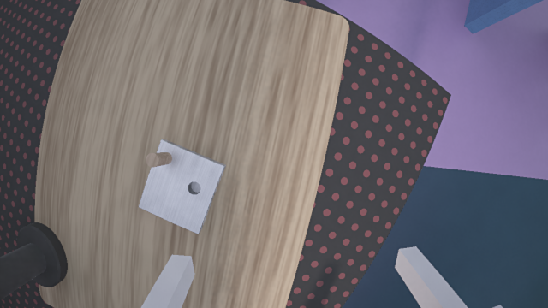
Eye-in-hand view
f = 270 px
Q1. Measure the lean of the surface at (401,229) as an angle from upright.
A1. 0°.

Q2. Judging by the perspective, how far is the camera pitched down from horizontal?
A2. 85°.

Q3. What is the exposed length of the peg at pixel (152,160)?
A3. 0.04 m.

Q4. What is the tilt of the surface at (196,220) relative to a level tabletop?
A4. 0°.

